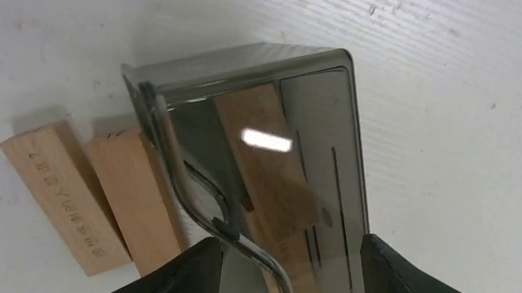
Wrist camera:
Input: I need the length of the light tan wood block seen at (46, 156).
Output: 74 mm.
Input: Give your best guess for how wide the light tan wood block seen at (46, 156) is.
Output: 26 mm.
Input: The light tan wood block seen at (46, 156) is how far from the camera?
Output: 173 mm.
